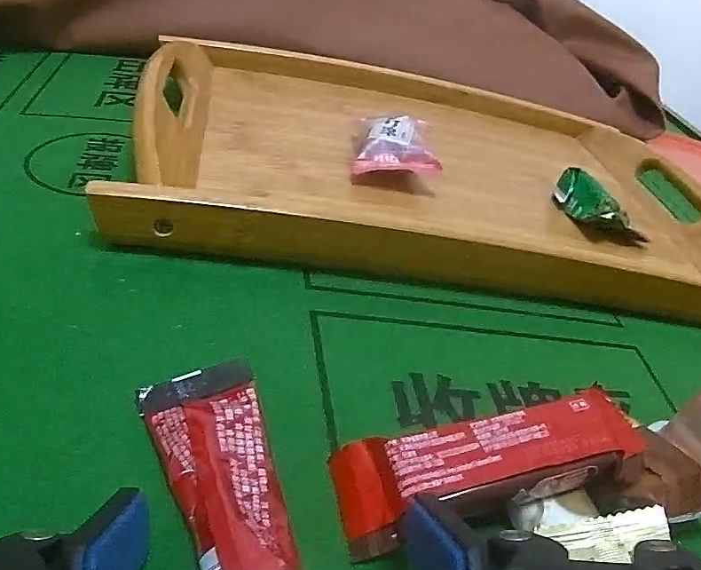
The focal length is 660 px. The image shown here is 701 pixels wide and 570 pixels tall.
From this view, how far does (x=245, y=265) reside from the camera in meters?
0.270

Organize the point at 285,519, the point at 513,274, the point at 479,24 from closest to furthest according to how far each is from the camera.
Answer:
the point at 285,519, the point at 513,274, the point at 479,24

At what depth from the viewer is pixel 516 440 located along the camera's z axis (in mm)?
182

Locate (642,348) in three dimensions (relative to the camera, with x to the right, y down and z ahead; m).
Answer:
(0.140, 0.028, 0.294)

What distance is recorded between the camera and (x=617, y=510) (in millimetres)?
183

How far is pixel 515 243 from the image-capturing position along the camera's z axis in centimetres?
28.3

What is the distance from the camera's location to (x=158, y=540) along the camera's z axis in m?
0.157

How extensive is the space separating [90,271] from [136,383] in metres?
0.066

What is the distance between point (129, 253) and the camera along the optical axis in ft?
0.849

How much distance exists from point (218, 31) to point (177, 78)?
4.27 inches

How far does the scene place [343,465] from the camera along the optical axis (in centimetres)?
18.6

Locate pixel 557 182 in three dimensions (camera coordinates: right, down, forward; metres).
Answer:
(0.124, -0.062, 0.381)

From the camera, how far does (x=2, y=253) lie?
241mm

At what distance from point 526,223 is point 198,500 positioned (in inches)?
9.84

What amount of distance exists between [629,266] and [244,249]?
18.0 centimetres

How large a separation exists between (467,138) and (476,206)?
4.40 inches

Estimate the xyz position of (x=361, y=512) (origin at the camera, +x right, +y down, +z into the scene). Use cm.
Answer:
(0.4, 6.1, 17.2)

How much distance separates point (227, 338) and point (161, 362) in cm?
2.7

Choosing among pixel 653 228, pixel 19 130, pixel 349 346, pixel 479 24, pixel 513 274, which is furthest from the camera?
pixel 479 24

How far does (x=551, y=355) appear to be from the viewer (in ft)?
0.888

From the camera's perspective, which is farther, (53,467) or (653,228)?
(653,228)

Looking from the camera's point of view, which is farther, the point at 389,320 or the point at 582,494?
the point at 389,320

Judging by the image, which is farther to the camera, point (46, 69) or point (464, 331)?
point (46, 69)
